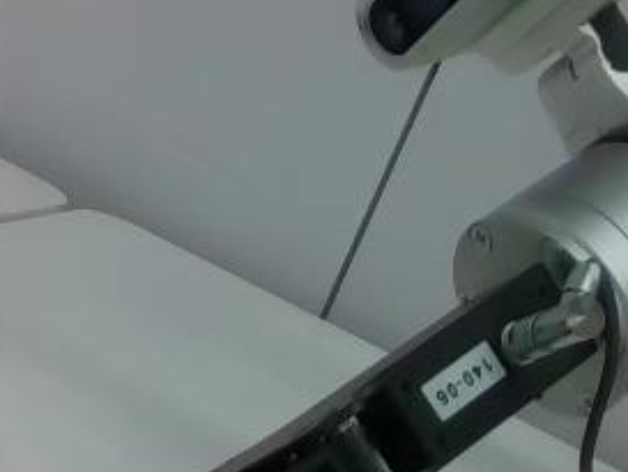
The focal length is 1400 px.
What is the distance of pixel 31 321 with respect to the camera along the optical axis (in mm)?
630

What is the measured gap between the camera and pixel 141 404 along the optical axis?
594 mm

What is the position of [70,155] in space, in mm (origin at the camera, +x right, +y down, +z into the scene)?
(-150, -49, 866)

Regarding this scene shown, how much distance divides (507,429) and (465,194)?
137 millimetres

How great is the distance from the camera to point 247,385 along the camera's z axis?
2.198 feet

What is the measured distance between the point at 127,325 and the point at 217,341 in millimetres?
54

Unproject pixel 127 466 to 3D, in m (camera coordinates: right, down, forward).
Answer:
(-0.071, 0.088, 0.529)

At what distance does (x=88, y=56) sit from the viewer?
85.4cm

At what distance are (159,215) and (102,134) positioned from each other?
0.060 metres

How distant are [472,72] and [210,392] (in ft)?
0.866

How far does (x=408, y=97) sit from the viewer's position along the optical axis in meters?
0.808

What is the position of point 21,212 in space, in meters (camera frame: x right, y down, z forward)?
(-0.162, -0.013, 0.776)

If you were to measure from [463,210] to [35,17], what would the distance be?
0.934 feet

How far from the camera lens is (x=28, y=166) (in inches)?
34.42

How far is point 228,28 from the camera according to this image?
0.829 m

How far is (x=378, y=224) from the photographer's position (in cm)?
82.3

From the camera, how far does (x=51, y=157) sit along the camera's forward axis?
2.853ft

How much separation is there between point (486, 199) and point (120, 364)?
10.56 inches
